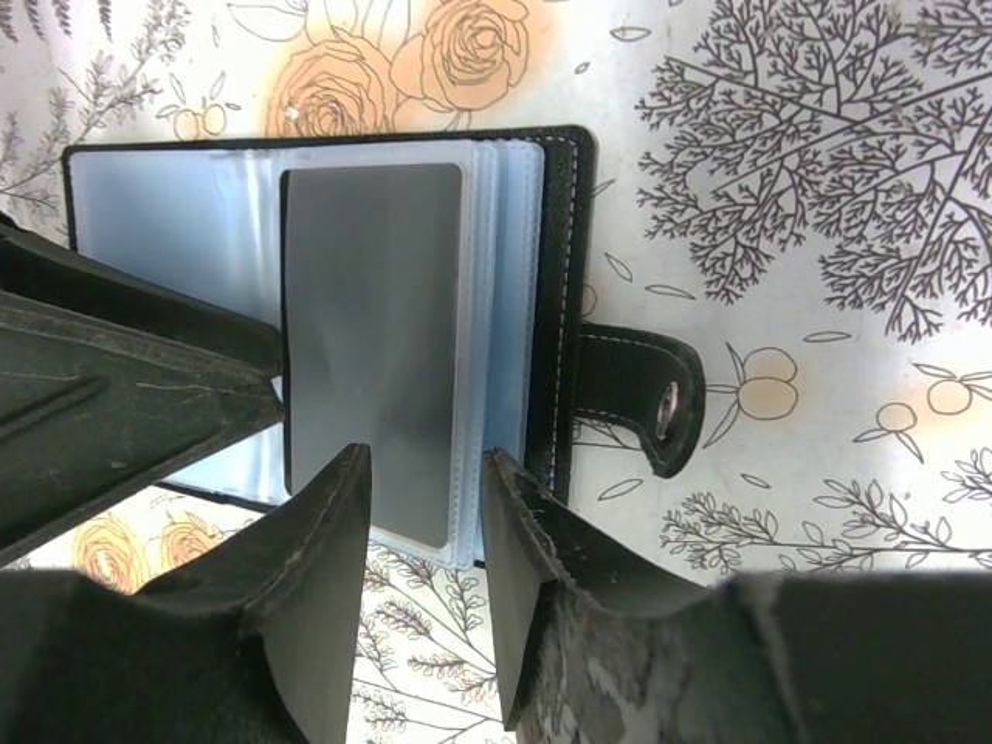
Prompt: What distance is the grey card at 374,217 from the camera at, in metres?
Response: 0.15 metres

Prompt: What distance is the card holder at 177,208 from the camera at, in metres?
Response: 0.19 metres

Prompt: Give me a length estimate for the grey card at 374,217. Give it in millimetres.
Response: 85 millimetres

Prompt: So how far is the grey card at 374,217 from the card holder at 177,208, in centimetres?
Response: 7 centimetres

